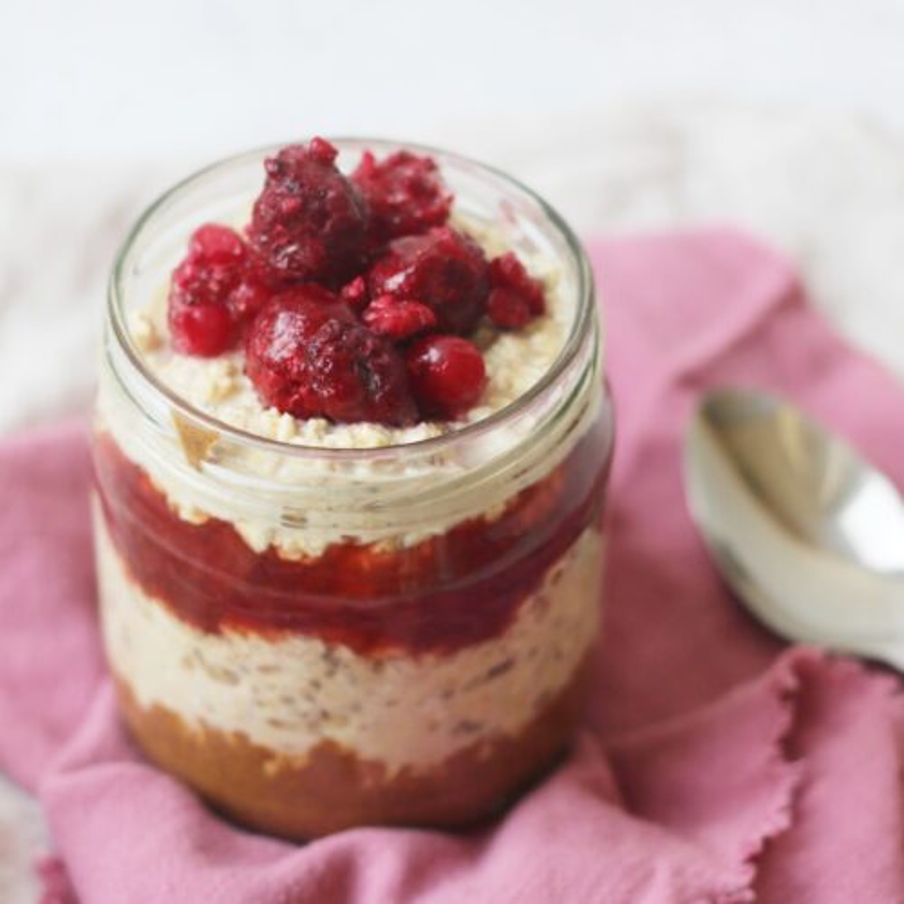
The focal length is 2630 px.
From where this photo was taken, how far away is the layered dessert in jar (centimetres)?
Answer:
roughly 36.9 centimetres
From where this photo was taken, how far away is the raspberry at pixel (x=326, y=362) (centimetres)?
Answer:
roughly 37.1 centimetres
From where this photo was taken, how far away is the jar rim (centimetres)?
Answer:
roughly 36.6 centimetres
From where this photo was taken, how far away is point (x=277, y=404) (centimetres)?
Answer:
roughly 37.8 centimetres
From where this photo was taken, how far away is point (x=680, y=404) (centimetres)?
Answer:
roughly 49.4 centimetres
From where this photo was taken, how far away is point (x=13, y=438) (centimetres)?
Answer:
roughly 46.5 centimetres
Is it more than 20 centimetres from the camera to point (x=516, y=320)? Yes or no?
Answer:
yes
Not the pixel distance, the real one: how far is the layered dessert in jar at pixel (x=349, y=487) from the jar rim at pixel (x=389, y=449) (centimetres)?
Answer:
roughly 0.8 centimetres
